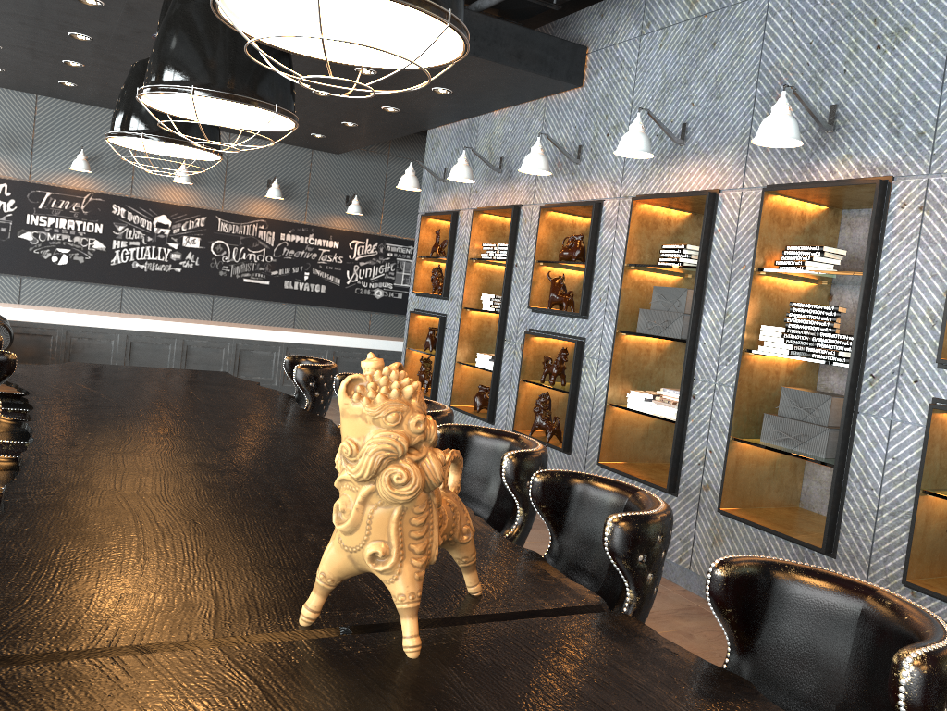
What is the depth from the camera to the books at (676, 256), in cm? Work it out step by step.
Edge pixels: (660, 253), (698, 256)
Real size across the line of sight ~ 24.3 cm
Size in pixels = sqrt((698 - 660)**2 + (256 - 253)**2) = 38 px
Focal length ~ 820 px
Depth = focal length * real size / size in pixels = 820 * 24.3 / 38 = 524.4 cm
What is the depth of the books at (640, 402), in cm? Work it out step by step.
Edge pixels: (627, 399), (651, 402)
Real size across the line of sight ~ 16.3 cm
Size in pixels = sqrt((651 - 627)**2 + (402 - 399)**2) = 24 px
Depth = focal length * real size / size in pixels = 820 * 16.3 / 24 = 556.9 cm
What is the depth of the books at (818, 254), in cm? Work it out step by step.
Edge pixels: (782, 253), (845, 255)
Real size across the line of sight ~ 33.8 cm
Size in pixels = sqrt((845 - 782)**2 + (255 - 253)**2) = 63 px
Depth = focal length * real size / size in pixels = 820 * 33.8 / 63 = 439.9 cm
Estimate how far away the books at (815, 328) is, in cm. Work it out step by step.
Edge pixels: (785, 327), (839, 331)
Real size across the line of sight ~ 28.3 cm
Size in pixels = sqrt((839 - 785)**2 + (331 - 327)**2) = 54 px
Depth = focal length * real size / size in pixels = 820 * 28.3 / 54 = 429.7 cm
